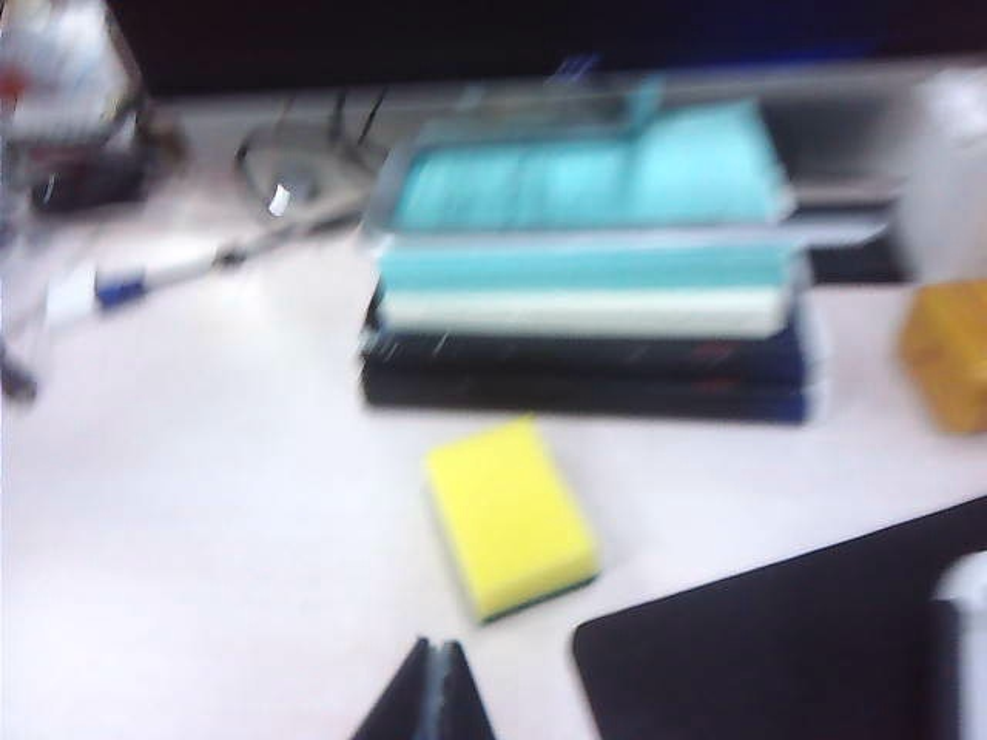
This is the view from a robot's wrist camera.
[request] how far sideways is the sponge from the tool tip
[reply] 0.014 m right
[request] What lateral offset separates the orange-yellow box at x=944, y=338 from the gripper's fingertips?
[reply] 0.261 m right
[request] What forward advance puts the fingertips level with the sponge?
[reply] 0.214 m
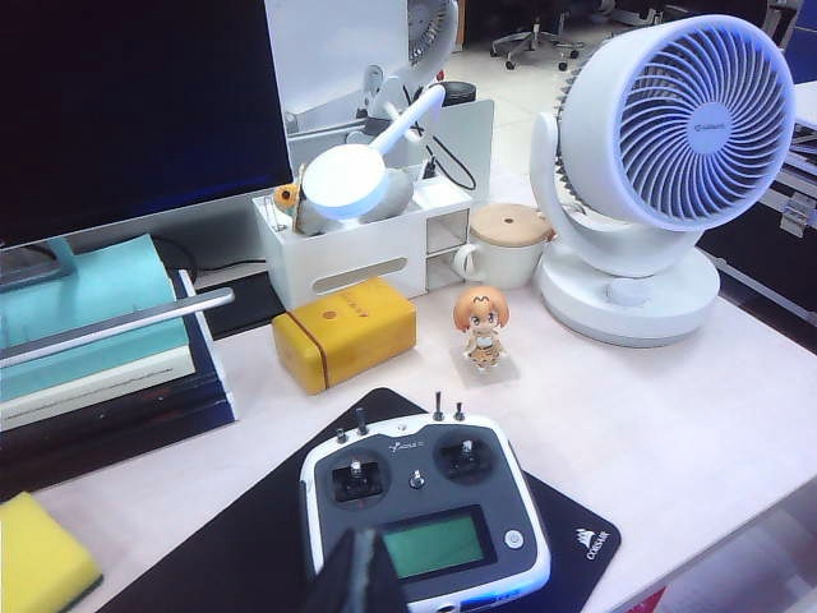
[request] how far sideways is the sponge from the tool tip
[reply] 0.264 m left
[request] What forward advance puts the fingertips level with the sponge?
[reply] 0.209 m
